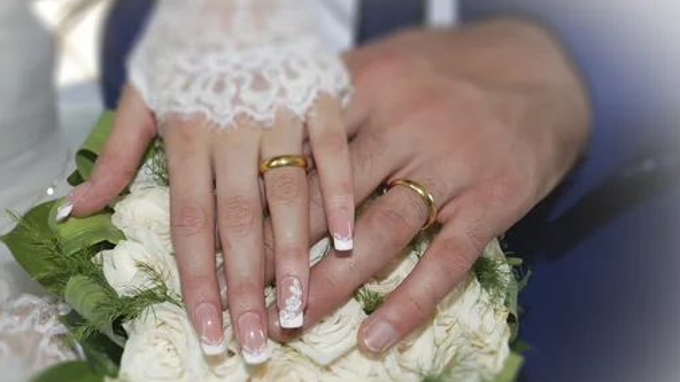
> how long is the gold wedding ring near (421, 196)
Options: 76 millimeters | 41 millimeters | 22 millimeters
22 millimeters
